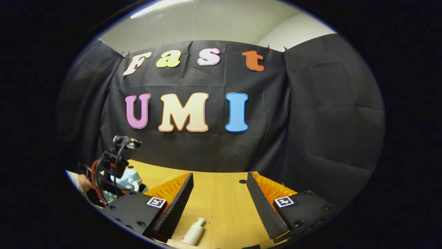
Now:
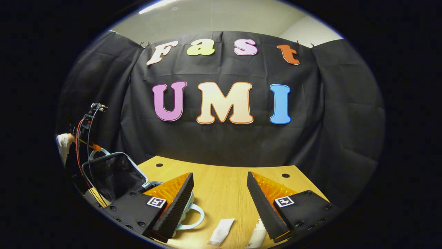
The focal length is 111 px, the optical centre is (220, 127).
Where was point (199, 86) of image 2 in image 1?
[161, 98]
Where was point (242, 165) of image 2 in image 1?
[203, 170]
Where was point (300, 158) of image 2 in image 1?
[264, 164]
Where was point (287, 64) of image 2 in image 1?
[249, 71]
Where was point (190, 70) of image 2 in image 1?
[156, 81]
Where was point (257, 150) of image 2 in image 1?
[214, 156]
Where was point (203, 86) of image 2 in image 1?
[165, 97]
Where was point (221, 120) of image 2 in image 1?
[179, 128]
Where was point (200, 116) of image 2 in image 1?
[161, 125]
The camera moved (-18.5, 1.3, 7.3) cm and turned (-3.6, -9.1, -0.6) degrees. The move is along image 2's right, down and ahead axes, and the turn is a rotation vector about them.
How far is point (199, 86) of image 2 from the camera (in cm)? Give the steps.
In image 1: (161, 98)
Lens distortion: too large to triangulate
Depth ≈ 75.1 cm
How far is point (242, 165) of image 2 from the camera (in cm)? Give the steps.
In image 1: (203, 170)
Lens distortion: too large to triangulate
Depth ≈ 79.0 cm
